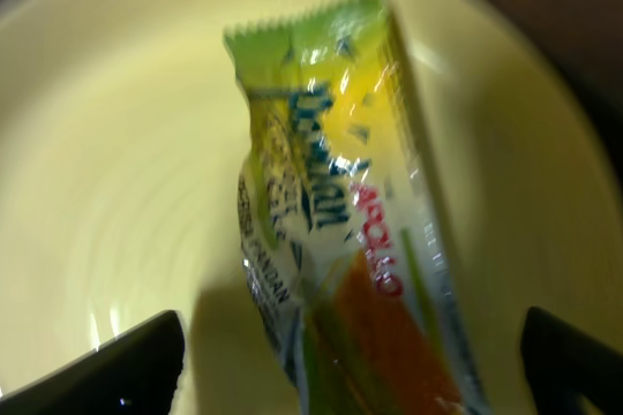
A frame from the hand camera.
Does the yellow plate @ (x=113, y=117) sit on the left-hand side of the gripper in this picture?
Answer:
Yes.
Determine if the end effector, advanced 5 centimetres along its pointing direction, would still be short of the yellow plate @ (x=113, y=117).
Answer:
No.
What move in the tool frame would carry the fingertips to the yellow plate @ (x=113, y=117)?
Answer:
Left by 6.6 centimetres, up by 5.0 centimetres and forward by 3.5 centimetres.
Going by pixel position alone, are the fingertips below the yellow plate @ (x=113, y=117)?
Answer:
Yes.
